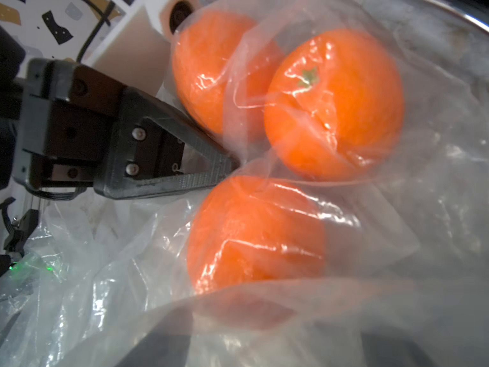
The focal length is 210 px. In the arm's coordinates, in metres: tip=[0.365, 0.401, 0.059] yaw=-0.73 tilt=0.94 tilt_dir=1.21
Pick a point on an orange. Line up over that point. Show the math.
Orange: at (334, 102)
Going straight down, the gripper lands at: (303, 305)
Error right in the picture ≈ 0.037 m
Error up in the picture ≈ 0.074 m
Picture right, in the arm's axes = (cos(yaw), sin(yaw)) = (cos(-0.73), sin(-0.73)) = (0.745, -0.667)
Picture up, in the arm's axes = (-sin(yaw), cos(yaw)) = (0.667, 0.745)
Move = error right × picture right + error up × picture up = 0.037 × (0.745, -0.667) + 0.074 × (0.667, 0.745) = (0.077, 0.030) m
Goal = tip + move = (0.365, 0.401) + (0.077, 0.030) = (0.442, 0.431) m
Length of the move = √(0.077² + 0.030²) = 0.083 m
Lined up before the move (within 0.02 m)? 0.083 ≥ 0.02, so no
